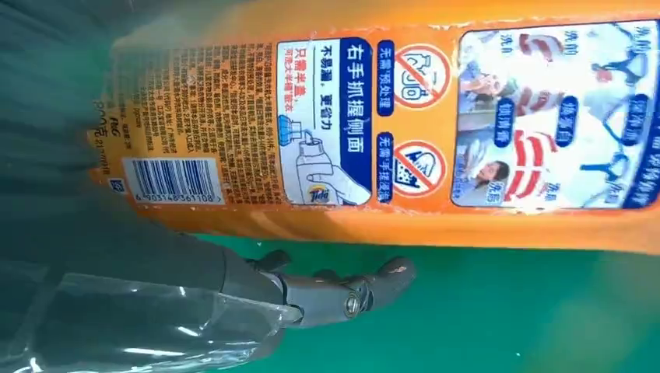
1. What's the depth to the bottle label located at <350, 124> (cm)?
About 8.6 cm
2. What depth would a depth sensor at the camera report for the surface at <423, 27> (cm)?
About 8.4 cm
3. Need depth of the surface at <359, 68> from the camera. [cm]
About 8.7 cm
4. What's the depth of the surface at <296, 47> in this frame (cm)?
About 8.8 cm
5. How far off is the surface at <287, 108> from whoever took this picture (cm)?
About 8.8 cm
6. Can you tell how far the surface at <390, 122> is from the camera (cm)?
About 8.6 cm
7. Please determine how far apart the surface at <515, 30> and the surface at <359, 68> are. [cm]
About 3.8 cm
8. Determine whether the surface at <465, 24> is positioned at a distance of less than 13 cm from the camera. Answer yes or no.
Yes
